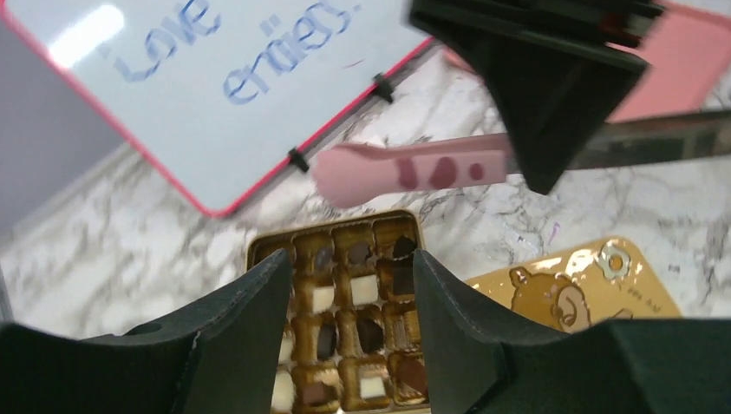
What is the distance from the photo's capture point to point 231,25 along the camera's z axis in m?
0.43

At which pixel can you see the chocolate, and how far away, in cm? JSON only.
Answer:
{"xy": [364, 290], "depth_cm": 37.0}

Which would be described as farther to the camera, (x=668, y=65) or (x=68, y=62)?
(x=668, y=65)

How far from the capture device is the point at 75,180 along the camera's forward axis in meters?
0.58

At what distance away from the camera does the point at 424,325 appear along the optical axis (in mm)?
121

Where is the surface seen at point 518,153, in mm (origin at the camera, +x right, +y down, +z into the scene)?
(79, -28, 192)

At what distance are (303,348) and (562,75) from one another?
0.30 metres

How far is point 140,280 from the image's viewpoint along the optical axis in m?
0.47

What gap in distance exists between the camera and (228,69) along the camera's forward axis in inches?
17.29

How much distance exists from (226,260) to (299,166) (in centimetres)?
14.5

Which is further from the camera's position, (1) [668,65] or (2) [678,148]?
(1) [668,65]

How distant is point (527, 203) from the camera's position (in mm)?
406

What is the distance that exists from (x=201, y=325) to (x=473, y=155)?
0.17 metres

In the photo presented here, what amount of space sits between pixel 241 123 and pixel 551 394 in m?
0.46

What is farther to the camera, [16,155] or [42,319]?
[16,155]

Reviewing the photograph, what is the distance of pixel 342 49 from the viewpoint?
48.0 centimetres

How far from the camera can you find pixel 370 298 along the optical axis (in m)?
0.36

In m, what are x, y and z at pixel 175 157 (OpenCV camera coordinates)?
(-0.219, -0.057, 0.433)
